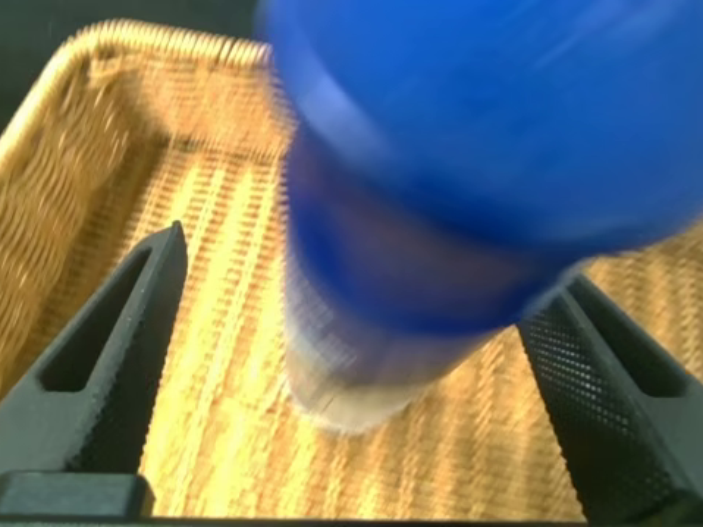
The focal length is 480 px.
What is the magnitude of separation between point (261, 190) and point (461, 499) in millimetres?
168

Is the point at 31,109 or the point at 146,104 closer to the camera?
the point at 31,109

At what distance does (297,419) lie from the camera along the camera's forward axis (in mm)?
200

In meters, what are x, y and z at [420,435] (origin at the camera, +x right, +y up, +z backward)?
(0.028, -0.072, -0.202)

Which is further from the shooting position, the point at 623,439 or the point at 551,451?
the point at 551,451

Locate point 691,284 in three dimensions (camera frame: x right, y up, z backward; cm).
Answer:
(16.1, -1.0, -24.1)

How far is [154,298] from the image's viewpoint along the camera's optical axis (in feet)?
0.335

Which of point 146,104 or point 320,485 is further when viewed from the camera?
point 146,104

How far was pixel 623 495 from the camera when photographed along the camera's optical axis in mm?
86

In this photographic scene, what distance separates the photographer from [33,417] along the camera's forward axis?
0.233ft

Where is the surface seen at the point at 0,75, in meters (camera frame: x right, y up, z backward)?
(-0.207, 0.111, -0.261)

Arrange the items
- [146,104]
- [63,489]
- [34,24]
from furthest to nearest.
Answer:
[34,24] > [146,104] > [63,489]

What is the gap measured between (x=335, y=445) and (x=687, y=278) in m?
0.186

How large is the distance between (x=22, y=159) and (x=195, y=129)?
3.34 inches

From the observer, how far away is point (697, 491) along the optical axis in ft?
0.234

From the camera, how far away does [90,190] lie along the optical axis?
8.82 inches

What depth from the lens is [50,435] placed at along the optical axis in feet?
0.226

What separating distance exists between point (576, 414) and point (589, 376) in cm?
1.1

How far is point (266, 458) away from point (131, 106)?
17.8 cm

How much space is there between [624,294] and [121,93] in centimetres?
25.6

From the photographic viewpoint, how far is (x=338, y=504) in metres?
0.188

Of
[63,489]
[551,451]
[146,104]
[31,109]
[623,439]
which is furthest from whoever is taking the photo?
[146,104]

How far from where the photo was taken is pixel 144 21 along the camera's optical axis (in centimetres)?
28.8
